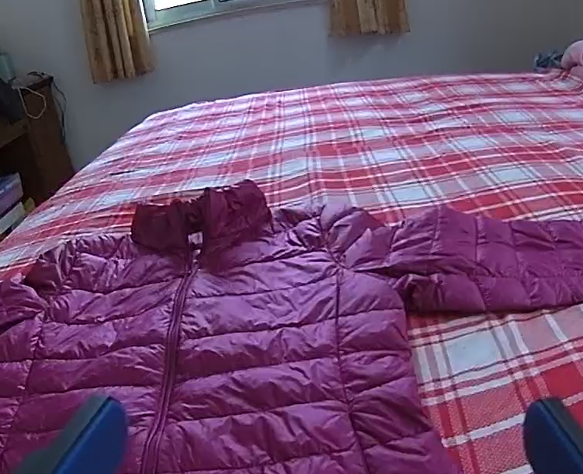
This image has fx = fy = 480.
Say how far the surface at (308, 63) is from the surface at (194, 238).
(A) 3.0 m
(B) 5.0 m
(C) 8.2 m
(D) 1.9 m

D

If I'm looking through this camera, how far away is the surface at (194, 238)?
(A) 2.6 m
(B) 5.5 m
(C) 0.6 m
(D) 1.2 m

C

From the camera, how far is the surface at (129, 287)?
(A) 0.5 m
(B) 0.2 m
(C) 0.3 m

A

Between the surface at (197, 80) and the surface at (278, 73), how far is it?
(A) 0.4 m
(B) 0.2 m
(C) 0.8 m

A

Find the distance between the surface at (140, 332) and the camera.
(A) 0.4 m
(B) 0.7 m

A

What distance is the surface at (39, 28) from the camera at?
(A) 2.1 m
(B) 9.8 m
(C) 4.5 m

A

